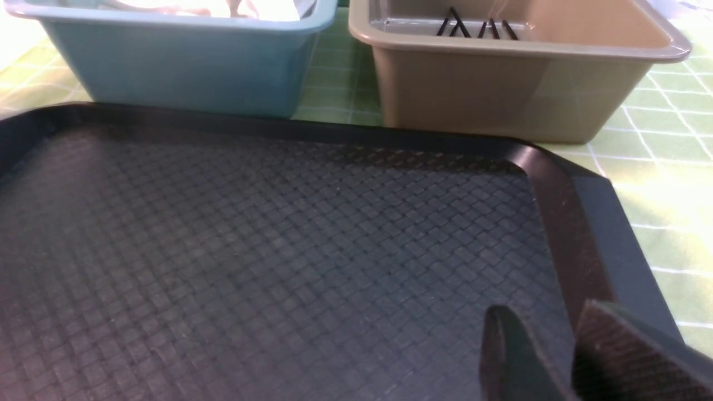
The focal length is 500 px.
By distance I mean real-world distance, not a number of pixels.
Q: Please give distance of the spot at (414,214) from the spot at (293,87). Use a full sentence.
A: A straight line from the spot at (414,214) to the spot at (293,87) would be 148 millimeters long.
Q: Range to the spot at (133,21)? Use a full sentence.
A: The distance between the camera and the spot at (133,21) comes out to 330 millimeters.
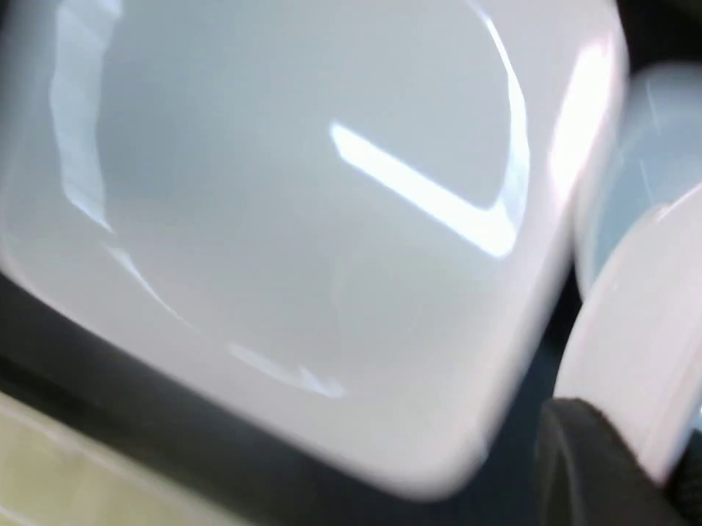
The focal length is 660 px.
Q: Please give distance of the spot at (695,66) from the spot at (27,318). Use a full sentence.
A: A straight line from the spot at (695,66) to the spot at (27,318) would be 332 millimeters long.
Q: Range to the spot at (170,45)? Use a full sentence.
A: The distance between the camera and the spot at (170,45) comes out to 297 millimeters.
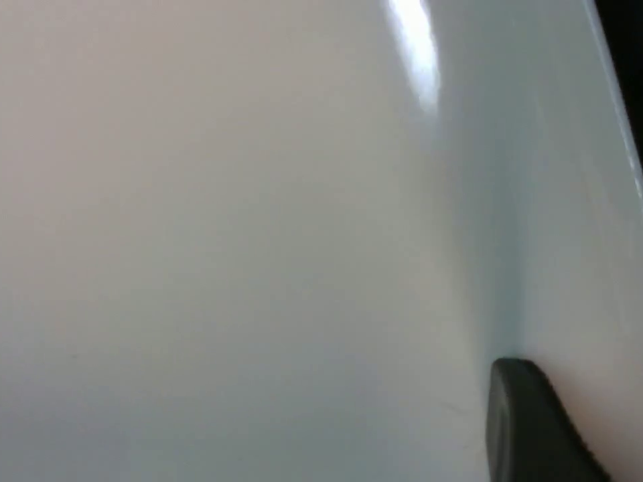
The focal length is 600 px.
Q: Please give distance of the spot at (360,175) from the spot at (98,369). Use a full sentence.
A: A straight line from the spot at (360,175) to the spot at (98,369) would be 99 millimeters long.
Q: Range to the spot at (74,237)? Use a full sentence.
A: The distance between the camera and the spot at (74,237) comes out to 184 millimeters.
